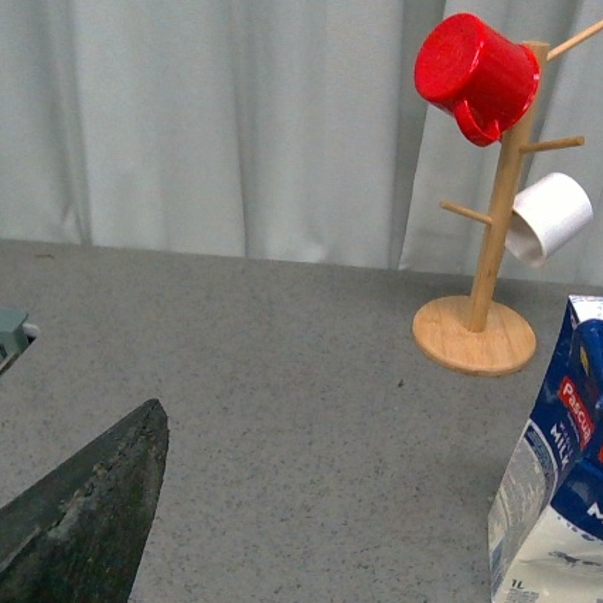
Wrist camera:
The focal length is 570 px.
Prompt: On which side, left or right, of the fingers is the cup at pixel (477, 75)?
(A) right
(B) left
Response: (A)

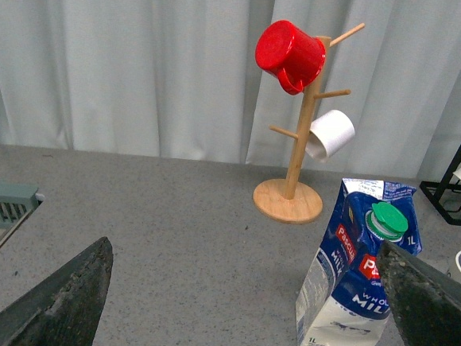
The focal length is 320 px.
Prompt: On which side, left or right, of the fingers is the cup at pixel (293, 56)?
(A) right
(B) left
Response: (A)

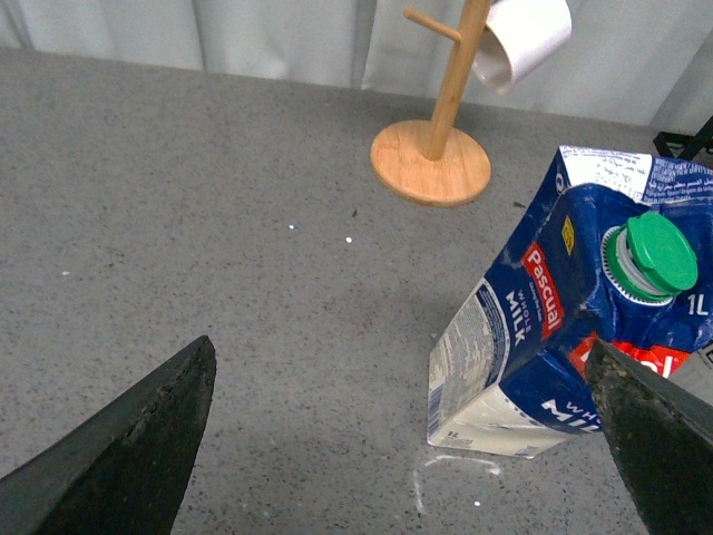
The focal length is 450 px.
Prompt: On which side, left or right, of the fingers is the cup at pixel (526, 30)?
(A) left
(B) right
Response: (B)

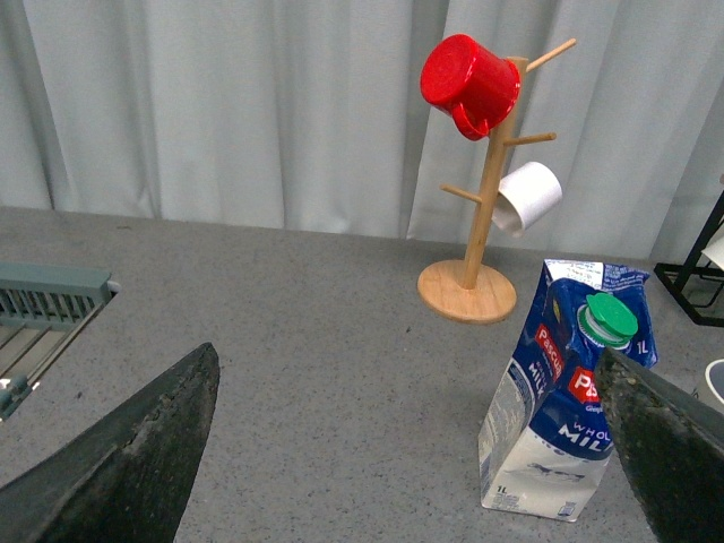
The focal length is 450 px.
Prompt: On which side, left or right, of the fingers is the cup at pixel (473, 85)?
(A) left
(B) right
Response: (B)

